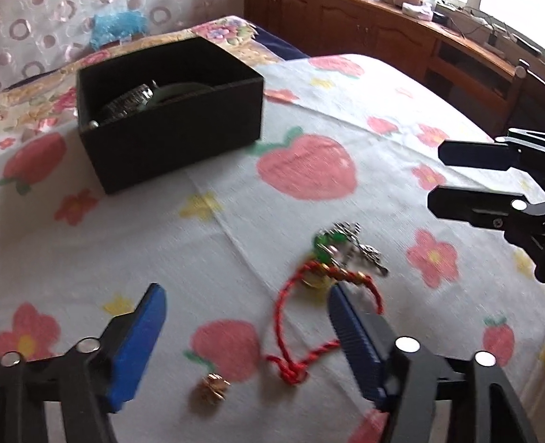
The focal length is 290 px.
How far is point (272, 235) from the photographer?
174 millimetres

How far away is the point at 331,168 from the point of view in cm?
21.5

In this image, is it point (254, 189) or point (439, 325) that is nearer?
point (439, 325)

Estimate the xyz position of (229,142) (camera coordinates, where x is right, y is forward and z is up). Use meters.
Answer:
(-0.031, 0.209, 0.059)

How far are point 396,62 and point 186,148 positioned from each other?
53.89 inches

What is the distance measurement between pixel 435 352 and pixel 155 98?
10.81 inches

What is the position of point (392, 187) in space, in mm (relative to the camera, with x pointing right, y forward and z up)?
(92, 209, 25)

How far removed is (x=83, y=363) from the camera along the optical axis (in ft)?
0.188

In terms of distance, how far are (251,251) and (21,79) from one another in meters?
2.109

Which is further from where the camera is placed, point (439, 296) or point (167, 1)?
point (167, 1)

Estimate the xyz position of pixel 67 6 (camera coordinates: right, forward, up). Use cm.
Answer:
(-122.5, 107.4, 132.6)

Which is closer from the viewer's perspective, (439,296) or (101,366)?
(101,366)

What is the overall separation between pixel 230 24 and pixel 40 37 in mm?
1250

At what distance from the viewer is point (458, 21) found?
1.001 meters

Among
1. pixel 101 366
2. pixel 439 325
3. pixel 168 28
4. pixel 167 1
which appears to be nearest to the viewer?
pixel 101 366

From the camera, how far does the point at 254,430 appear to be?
0.107 m

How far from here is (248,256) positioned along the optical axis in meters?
0.163

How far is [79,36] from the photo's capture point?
1274mm

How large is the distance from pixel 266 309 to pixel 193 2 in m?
2.155

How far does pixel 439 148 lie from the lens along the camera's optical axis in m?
0.171

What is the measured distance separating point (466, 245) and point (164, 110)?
0.748 ft

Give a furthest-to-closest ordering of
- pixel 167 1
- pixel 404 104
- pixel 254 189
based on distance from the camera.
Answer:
pixel 167 1 → pixel 404 104 → pixel 254 189

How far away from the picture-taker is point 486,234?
0.190m
